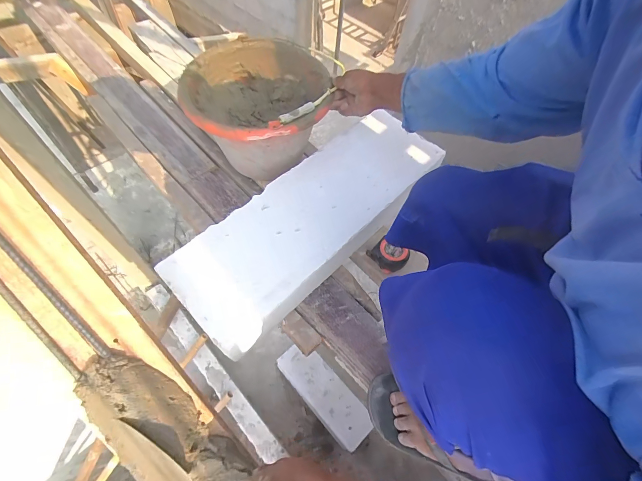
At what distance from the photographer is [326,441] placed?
1.67 meters

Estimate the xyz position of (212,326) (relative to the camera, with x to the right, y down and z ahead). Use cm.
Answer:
(-16.5, 13.0, 47.2)

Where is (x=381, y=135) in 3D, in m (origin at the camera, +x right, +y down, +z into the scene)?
(0.134, -0.234, 0.692)

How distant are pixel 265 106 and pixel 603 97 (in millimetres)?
555

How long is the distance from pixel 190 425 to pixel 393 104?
0.57m

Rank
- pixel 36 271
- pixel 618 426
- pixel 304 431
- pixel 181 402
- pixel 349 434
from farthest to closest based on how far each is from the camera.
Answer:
pixel 304 431, pixel 349 434, pixel 181 402, pixel 36 271, pixel 618 426

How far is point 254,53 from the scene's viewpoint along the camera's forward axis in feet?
2.10

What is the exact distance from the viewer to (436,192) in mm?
461

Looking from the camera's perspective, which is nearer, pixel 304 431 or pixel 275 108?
pixel 275 108

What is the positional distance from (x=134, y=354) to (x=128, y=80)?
0.70 meters

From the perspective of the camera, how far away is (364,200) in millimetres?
602

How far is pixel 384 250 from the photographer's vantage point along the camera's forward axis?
616 millimetres

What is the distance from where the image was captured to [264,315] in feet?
1.59

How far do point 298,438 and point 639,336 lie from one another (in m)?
1.83

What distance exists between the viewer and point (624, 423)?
15.9cm

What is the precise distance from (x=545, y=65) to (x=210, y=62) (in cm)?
57.0

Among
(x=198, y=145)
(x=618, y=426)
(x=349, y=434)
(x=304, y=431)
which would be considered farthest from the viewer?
(x=304, y=431)

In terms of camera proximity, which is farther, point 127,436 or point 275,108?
point 275,108

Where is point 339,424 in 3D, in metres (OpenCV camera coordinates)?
(0.090, 0.902, 1.520)

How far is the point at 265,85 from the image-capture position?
681 millimetres

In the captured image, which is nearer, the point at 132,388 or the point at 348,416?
the point at 132,388

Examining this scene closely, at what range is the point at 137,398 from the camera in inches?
13.85

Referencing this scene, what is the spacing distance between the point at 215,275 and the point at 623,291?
1.547ft
